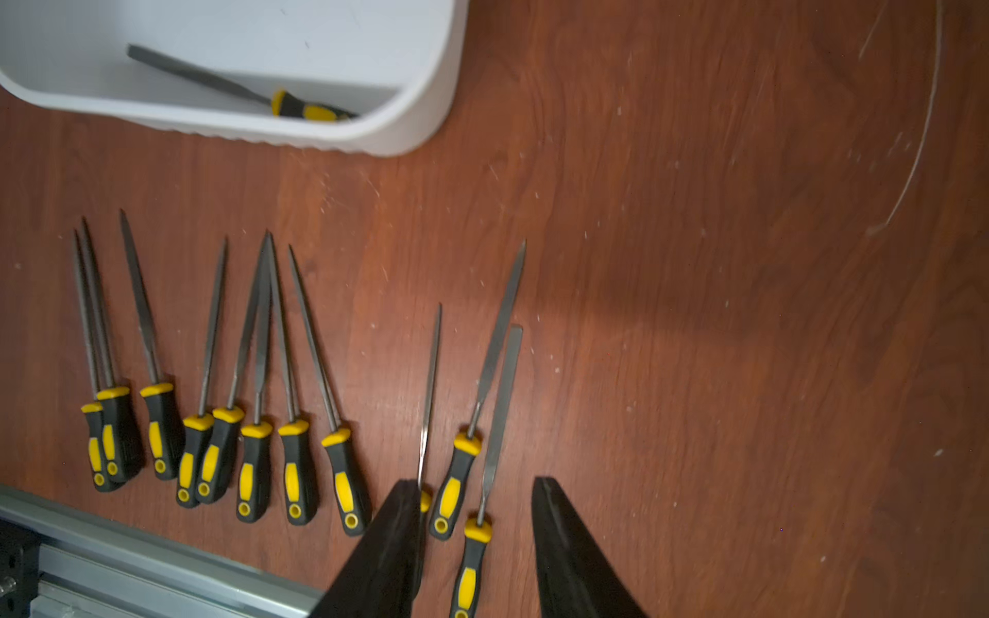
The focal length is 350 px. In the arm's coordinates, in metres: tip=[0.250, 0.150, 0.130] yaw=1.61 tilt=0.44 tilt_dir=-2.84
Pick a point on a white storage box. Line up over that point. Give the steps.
White storage box: pixel (369, 56)
Where the gripper would land: (508, 387)
Error right in the image ≈ -0.082 m
Error up in the image ≈ 0.181 m
Image right, in the arm's axes = (cos(yaw), sin(yaw)) = (cos(1.61), sin(1.61)) = (-0.039, 0.999)
Image up, in the arm's axes = (-sin(yaw), cos(yaw)) = (-0.999, -0.039)
Move = error right * image right + error up * image up = -0.082 * (-0.039, 0.999) + 0.181 * (-0.999, -0.039) = (-0.178, -0.089) m
Target = tip + move = (0.250, 0.150) + (-0.178, -0.089) = (0.072, 0.061) m
Length of the move = sqrt((-0.178)^2 + (-0.089)^2) = 0.199 m
Lined up to begin with (within 0.02 m)? 0.199 >= 0.02, so no
